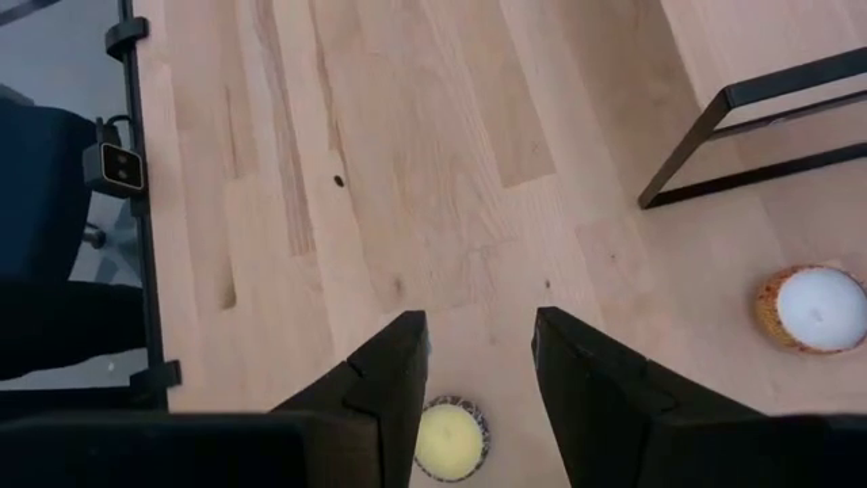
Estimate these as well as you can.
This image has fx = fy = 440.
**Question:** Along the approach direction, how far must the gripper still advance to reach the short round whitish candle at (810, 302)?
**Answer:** around 0.166 m

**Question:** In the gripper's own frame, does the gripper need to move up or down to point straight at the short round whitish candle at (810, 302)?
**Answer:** down

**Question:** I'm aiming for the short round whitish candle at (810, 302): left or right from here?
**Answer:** right

